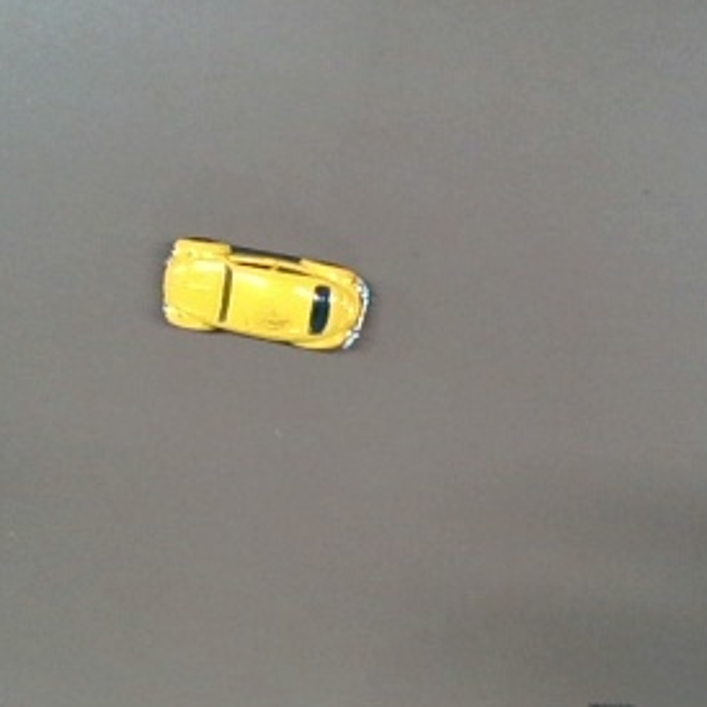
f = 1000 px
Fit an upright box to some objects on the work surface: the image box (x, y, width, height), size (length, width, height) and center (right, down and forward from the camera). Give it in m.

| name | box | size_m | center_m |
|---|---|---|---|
| yellow toy car | [163, 237, 206, 114] | [0.105, 0.047, 0.038] | [-0.046, -0.031, 0.533] |

